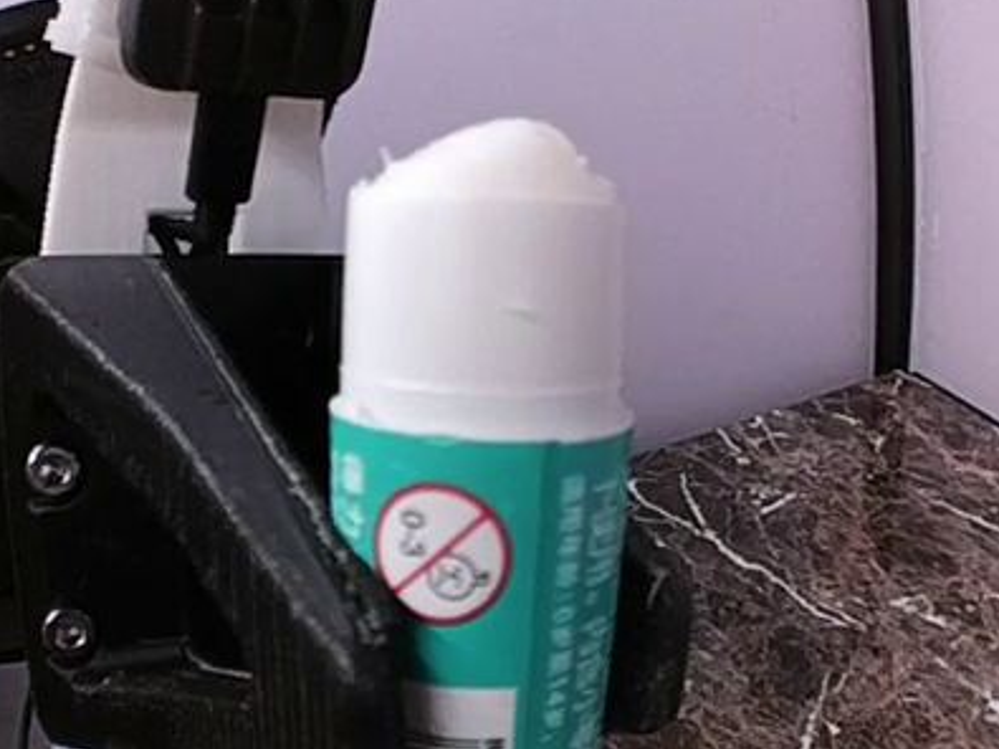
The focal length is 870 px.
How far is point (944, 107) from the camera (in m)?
0.687
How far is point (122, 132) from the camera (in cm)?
12.7
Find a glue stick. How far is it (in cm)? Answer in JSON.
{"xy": [484, 426], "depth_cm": 5.8}
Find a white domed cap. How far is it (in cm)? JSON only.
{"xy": [484, 244], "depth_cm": 5.8}
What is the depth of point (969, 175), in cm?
68.3
